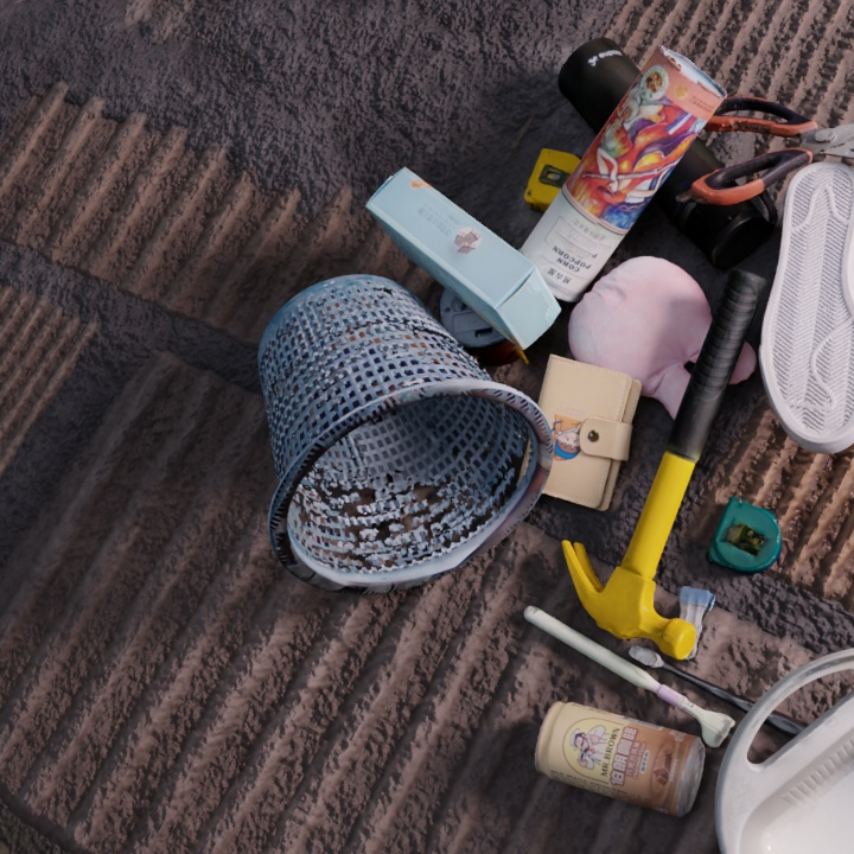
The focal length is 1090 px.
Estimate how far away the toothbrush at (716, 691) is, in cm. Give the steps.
Edges: (628, 649), (800, 732)
Actual span across the view: about 14.4 cm
Apparent span = sqrt((800 - 628)^2 + (732 - 649)^2) = 191 px
Distance = focal length * actual span / apparent span = 1090 * 14.4 / 191 = 82.2 cm
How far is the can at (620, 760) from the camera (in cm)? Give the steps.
Edges: (537, 735), (701, 780)
Actual span across the view: about 12.5 cm
Apparent span = sqrt((701 - 537)^2 + (780 - 735)^2) = 170 px
Distance = focal length * actual span / apparent span = 1090 * 12.5 / 170 = 80.1 cm
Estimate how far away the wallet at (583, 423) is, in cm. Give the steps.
Edges: (601, 367), (567, 502)
Actual span across the view: about 11.5 cm
Apparent span = sqrt((601 - 567)^2 + (502 - 367)^2) = 139 px
Distance = focal length * actual span / apparent span = 1090 * 11.5 / 139 = 90.2 cm
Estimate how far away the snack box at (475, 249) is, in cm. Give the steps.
Edges: (380, 185), (549, 328)
Actual span across the view: about 18.5 cm
Apparent span = sqrt((549 - 380)^2 + (328 - 185)^2) = 221 px
Distance = focal length * actual span / apparent span = 1090 * 18.5 / 221 = 91.2 cm
